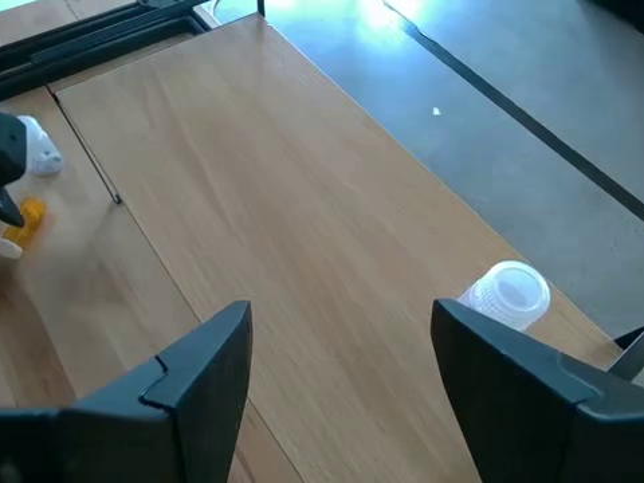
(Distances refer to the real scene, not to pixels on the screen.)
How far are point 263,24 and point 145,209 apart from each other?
0.219 metres

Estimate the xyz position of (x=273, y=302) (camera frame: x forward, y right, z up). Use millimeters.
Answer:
(265, -30, -37)

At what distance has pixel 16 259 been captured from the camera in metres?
0.420

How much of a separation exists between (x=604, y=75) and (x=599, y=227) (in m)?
0.854

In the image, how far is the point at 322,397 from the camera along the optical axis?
0.239 metres

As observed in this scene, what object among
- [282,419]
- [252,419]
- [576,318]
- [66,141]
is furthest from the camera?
[66,141]

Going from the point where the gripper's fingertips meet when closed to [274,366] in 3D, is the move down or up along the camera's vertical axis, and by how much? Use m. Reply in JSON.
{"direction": "down", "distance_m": 0.053}

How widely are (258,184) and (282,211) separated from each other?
29 mm

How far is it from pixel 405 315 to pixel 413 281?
25mm

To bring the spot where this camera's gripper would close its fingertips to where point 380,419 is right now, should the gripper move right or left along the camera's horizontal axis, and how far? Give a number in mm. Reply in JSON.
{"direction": "right", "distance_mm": 25}

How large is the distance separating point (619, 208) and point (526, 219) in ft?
1.190

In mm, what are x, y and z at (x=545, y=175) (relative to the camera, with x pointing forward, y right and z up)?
(1641, 833, 248)

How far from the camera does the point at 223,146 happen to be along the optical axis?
0.322 meters

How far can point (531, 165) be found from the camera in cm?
165.9

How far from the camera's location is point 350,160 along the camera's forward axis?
0.325 m

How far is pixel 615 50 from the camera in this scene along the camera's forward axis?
2.053 metres

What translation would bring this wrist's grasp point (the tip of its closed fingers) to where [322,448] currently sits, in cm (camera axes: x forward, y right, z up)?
(11.8, -0.7, -9.0)

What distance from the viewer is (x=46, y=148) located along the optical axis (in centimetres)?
45.7

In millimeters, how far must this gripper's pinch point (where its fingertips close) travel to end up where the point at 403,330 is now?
161

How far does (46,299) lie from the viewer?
0.402 m

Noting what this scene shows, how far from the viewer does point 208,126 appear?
1.086 feet

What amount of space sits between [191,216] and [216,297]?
62mm

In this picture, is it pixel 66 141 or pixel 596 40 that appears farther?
pixel 596 40

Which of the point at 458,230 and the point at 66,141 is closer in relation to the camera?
the point at 458,230

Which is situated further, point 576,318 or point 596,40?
point 596,40

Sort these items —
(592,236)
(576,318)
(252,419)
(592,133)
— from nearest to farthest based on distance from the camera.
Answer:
(576,318) < (252,419) < (592,236) < (592,133)

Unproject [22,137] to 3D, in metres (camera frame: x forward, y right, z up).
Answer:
(0.364, -0.260, 0.090)
